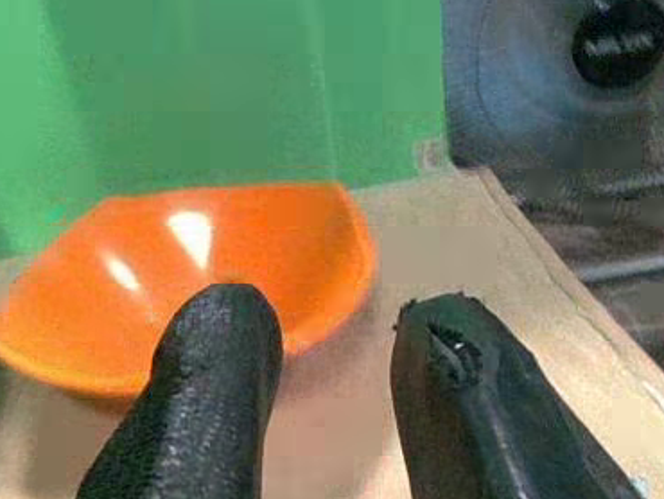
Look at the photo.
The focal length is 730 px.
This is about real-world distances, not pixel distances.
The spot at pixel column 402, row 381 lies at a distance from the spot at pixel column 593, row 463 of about 3 cm.
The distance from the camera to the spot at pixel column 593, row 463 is 7 cm.
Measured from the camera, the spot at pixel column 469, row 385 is 7 cm away.
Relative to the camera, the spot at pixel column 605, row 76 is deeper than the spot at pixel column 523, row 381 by 81 cm.
